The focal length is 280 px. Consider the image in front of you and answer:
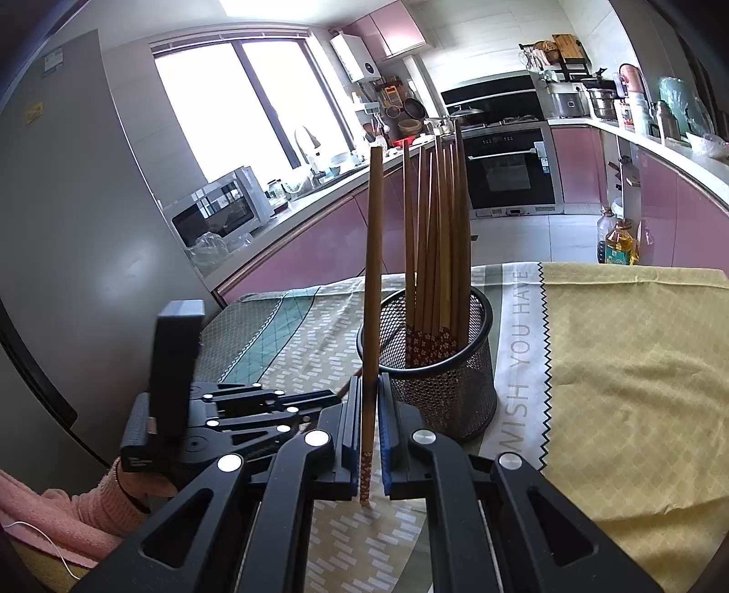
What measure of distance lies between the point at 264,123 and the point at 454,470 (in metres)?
2.004

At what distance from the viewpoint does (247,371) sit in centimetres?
38.7

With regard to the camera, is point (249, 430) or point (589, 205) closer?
point (249, 430)

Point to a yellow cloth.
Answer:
[629,365]

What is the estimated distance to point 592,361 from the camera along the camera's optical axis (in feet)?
0.599

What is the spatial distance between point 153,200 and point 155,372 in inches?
23.10

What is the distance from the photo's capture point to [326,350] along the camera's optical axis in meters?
0.354

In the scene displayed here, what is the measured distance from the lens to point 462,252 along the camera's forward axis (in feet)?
0.567

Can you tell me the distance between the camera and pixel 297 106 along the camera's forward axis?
162.1 cm

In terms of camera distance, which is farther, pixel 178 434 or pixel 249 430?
pixel 249 430

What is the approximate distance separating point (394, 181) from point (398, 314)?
1.400 metres

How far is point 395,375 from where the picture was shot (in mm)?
148

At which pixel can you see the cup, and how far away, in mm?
(438,365), 140 mm

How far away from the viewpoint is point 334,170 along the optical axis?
1685 millimetres

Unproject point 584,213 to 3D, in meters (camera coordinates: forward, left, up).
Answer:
(1.627, -1.748, 0.817)

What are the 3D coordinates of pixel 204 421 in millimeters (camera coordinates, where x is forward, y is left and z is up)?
(153, 107, -70)

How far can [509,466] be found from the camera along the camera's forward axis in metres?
0.062

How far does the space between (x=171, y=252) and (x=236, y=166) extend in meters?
1.120

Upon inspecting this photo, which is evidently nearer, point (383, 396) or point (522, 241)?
point (383, 396)

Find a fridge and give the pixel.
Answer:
(59, 228)
